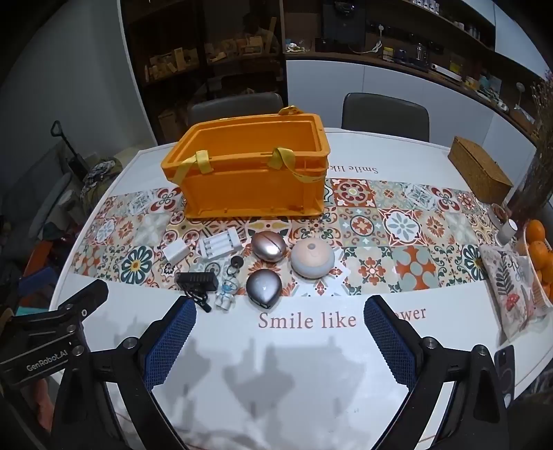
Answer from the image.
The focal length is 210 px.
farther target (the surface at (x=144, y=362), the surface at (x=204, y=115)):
The surface at (x=204, y=115).
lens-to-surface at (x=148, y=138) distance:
140.0 centimetres.
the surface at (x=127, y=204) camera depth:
50.3 centimetres.
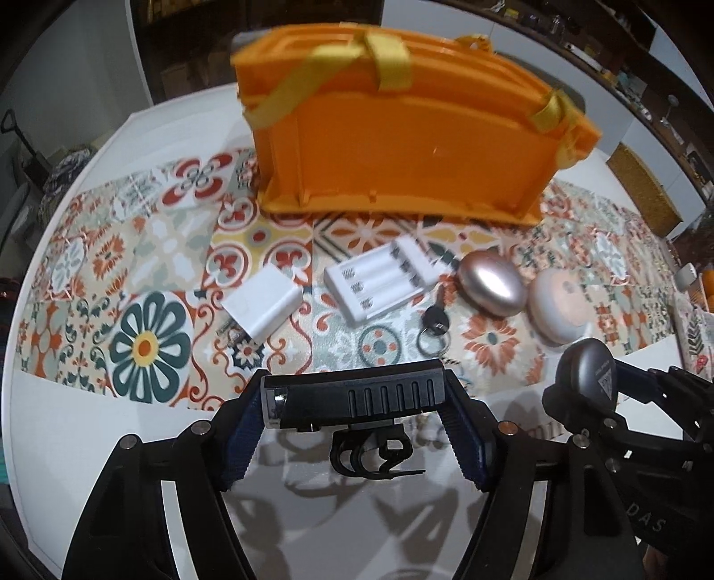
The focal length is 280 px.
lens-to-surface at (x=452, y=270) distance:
22.2 centimetres.
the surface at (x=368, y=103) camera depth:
13.6 centimetres.
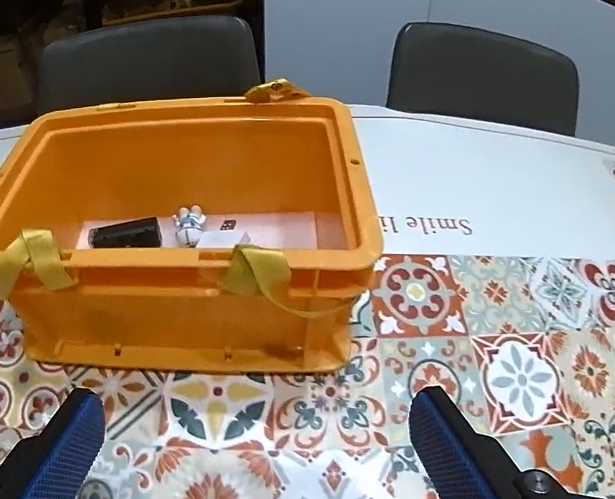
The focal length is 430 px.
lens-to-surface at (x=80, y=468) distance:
9.0 centimetres.
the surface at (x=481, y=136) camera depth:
63.2 centimetres.
